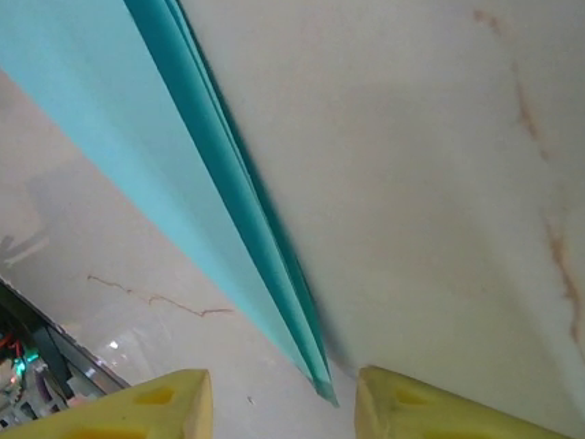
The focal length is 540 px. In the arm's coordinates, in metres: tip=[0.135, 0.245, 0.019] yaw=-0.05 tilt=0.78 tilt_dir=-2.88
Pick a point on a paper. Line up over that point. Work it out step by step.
Paper: at (313, 369)
Going straight down, the gripper lands at: (315, 365)
Gap right in the image ≈ -0.001 m
Gap up in the image ≈ -0.002 m
Image right, in the arm's axes = (cos(yaw), sin(yaw)) = (cos(-0.05), sin(-0.05)) = (0.999, -0.050)
Image up, in the arm's axes = (-sin(yaw), cos(yaw)) = (0.050, 0.999)
Move = gap right × image right + gap up × image up = -0.001 × (0.999, -0.050) + (-0.002) × (0.050, 0.999) = (-0.001, -0.002) m
Target = tip + move = (0.135, 0.245) + (-0.001, -0.002) = (0.134, 0.243) m
Length of the move = √((-0.001)² + (-0.002)²) = 0.002 m
Lined up already (within 0.02 m)? 0.002 < 0.02, so yes
